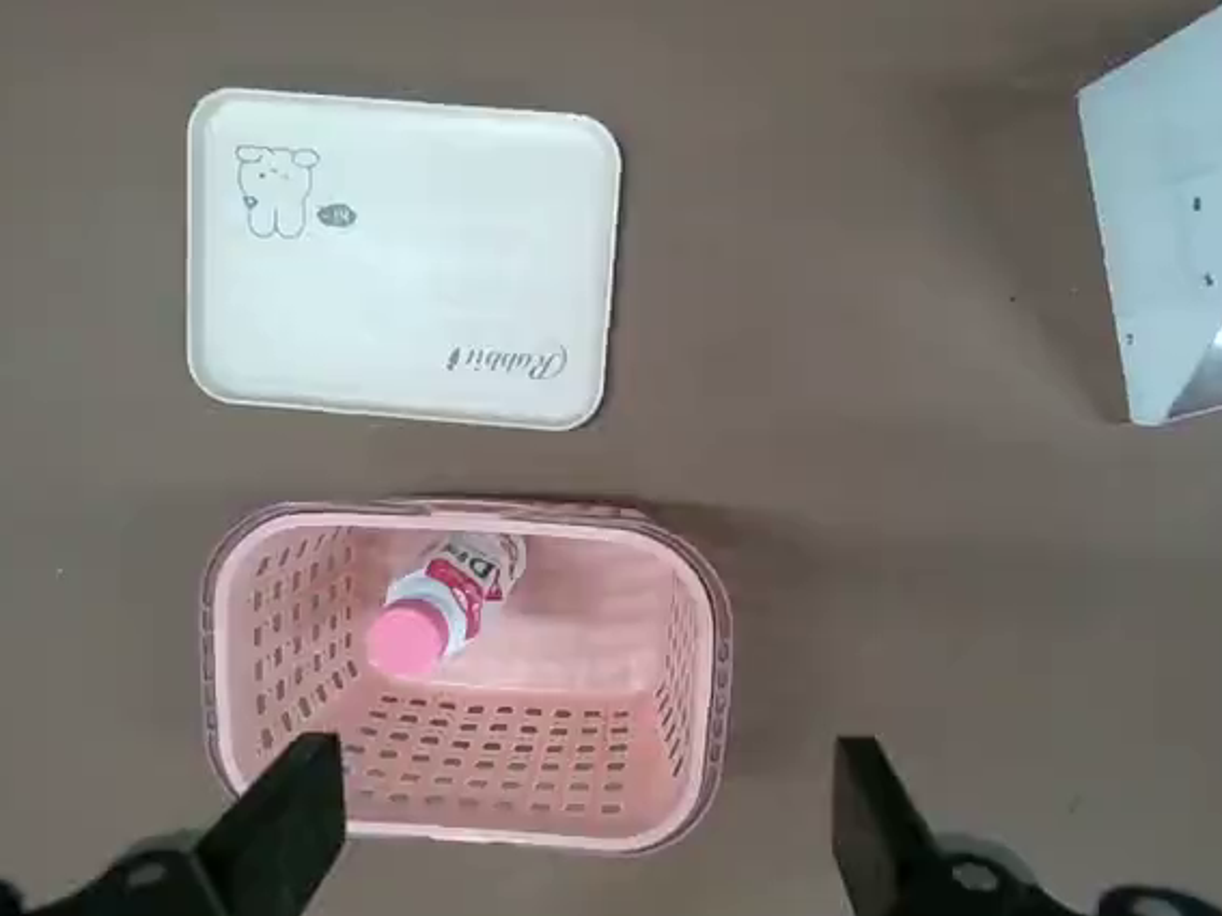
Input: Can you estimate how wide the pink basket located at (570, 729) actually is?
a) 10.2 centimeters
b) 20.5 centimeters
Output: b) 20.5 centimeters
